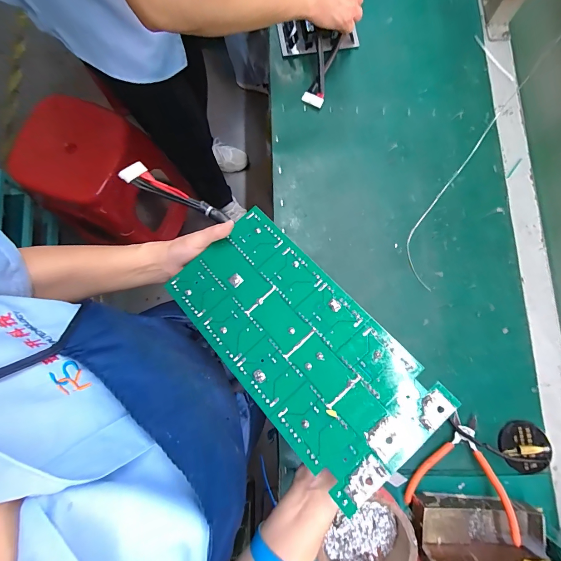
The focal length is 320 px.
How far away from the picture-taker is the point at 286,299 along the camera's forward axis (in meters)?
0.337

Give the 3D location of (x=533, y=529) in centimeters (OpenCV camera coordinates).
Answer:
(34.1, 33.6, 43.1)

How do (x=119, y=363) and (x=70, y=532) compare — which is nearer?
(x=70, y=532)

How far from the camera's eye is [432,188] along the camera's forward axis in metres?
0.531

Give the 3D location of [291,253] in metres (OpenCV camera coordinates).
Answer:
(0.012, -0.029, 0.351)

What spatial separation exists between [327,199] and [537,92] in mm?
428

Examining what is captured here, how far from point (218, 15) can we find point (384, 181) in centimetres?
32.6

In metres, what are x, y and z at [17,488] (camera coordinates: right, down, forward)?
(-0.125, 0.099, 0.152)

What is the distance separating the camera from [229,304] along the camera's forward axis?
1.131 ft

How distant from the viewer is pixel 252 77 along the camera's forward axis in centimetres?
124.4

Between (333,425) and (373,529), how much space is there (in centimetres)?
26.6

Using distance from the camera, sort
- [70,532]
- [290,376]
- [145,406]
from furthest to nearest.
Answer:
[290,376]
[145,406]
[70,532]

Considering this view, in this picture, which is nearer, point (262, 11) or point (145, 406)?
point (145, 406)

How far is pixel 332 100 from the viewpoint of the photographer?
55.5 cm

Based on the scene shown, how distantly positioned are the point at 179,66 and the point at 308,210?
444 mm

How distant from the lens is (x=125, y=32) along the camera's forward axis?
21.76 inches

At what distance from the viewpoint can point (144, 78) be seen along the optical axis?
25.08 inches

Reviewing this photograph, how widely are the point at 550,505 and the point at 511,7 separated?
79.6 centimetres

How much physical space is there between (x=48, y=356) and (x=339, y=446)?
242mm

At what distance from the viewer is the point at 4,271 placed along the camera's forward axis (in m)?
0.308

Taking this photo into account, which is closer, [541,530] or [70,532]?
[70,532]

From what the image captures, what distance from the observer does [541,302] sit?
1.646 ft

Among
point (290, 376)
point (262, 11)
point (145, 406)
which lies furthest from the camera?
point (262, 11)
